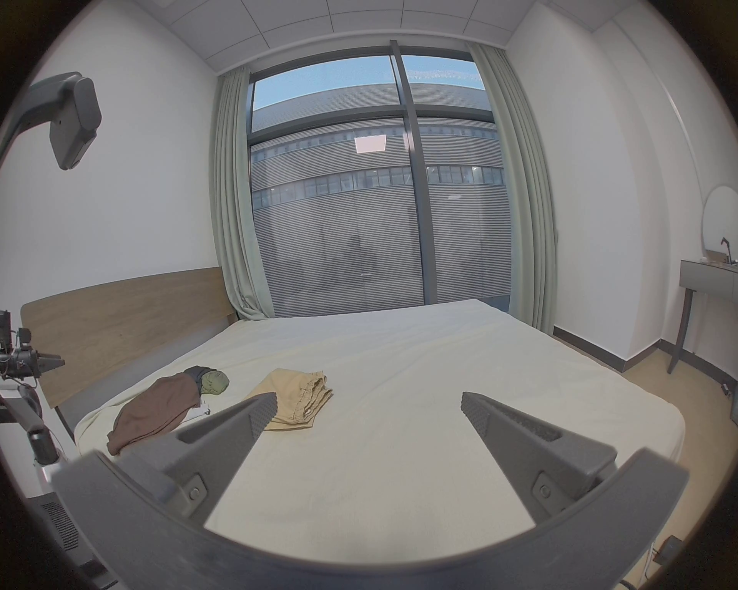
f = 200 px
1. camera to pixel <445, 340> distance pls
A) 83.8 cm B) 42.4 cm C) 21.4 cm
A
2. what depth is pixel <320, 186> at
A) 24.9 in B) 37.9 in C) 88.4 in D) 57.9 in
D
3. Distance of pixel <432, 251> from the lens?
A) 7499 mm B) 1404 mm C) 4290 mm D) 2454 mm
B
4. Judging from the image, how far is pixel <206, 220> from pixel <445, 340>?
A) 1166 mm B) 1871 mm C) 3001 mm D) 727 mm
B
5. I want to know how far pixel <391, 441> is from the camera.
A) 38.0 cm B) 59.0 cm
A
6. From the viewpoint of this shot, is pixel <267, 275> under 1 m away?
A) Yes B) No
B
